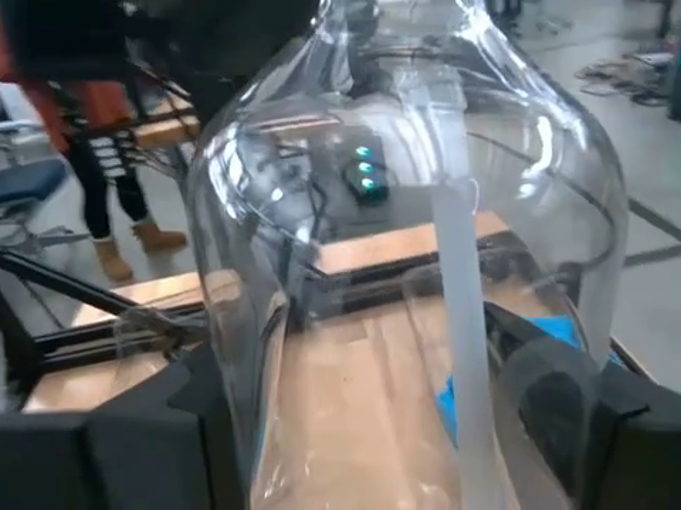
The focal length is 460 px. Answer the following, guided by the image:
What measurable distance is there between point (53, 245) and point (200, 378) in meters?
3.445

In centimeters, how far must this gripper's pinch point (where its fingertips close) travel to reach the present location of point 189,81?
13.5

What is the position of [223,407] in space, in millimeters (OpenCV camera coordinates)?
(-17, 22, 66)

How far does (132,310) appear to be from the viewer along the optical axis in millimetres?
633

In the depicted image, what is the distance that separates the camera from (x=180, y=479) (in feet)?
0.172

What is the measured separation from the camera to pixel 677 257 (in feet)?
6.915

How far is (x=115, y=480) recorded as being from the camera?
0.125 ft

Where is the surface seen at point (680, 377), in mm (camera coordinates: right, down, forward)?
(1154, 418, 1574)

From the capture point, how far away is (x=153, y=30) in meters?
0.176

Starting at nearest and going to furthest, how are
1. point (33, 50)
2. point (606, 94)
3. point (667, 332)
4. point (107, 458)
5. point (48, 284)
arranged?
1. point (107, 458)
2. point (33, 50)
3. point (48, 284)
4. point (667, 332)
5. point (606, 94)

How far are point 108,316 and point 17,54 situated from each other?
0.687m

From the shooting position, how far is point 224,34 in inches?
6.64

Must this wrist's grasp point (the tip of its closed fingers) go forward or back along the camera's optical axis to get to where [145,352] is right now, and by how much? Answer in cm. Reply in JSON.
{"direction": "forward", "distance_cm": 53.8}

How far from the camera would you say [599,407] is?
65mm

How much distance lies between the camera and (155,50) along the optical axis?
0.178m

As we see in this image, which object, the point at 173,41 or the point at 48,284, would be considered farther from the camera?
the point at 48,284

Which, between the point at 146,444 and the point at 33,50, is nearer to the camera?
the point at 146,444

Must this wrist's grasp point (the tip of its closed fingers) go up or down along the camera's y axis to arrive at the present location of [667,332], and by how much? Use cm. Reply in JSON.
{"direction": "down", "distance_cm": 27.4}

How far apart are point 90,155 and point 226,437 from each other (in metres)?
2.507

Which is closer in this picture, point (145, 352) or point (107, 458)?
point (107, 458)

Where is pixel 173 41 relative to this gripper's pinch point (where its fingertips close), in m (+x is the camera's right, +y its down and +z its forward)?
(-0.073, -0.102, 0.066)

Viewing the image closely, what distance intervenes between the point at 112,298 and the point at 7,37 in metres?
0.542

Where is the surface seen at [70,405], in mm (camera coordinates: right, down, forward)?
(-370, 206, 607)

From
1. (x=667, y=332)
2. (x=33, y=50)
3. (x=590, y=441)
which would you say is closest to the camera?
(x=590, y=441)

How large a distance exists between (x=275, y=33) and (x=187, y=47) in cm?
3.7

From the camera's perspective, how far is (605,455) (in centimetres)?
6.3
